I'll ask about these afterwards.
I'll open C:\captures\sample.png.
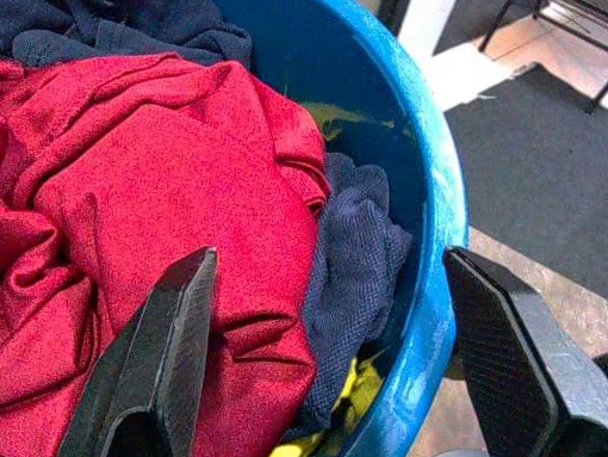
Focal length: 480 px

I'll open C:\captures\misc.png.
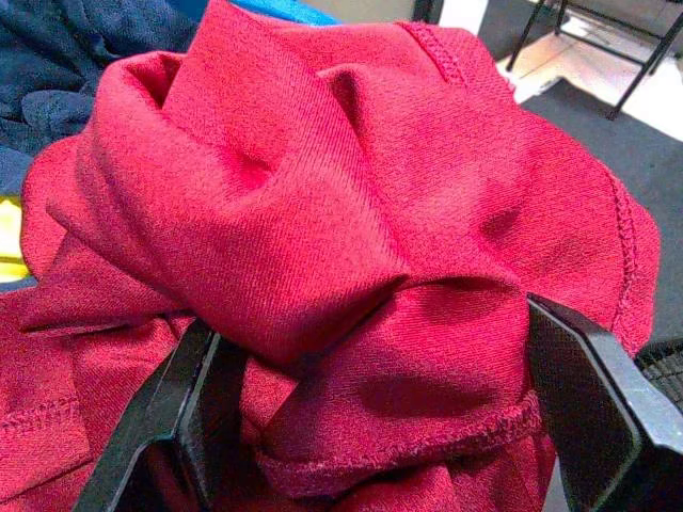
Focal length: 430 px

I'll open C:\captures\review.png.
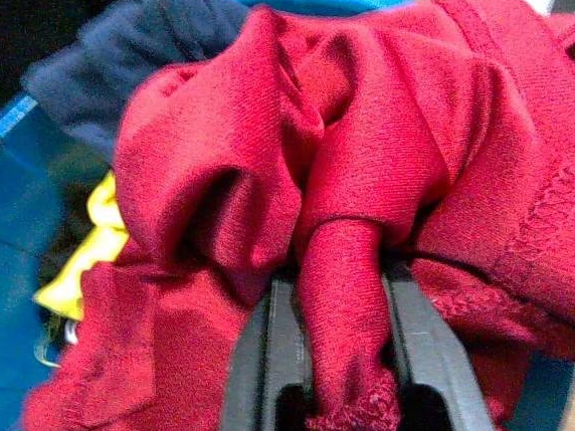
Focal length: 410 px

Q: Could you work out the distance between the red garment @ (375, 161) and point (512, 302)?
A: Approximately 4.2cm.
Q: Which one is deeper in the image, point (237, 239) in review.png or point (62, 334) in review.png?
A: My answer is point (62, 334) in review.png.
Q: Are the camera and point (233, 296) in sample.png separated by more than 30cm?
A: No
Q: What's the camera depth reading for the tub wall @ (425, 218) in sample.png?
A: The camera is 16.2cm from the tub wall @ (425, 218) in sample.png.
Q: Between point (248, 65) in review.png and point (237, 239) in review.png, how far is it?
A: Best guess: 3.6cm.
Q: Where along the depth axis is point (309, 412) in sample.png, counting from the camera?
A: About 12.9cm from the camera.
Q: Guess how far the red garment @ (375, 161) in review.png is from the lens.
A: Maybe 8.1cm.
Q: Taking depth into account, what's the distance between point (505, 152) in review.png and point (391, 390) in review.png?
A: The distance is about 5.8cm.
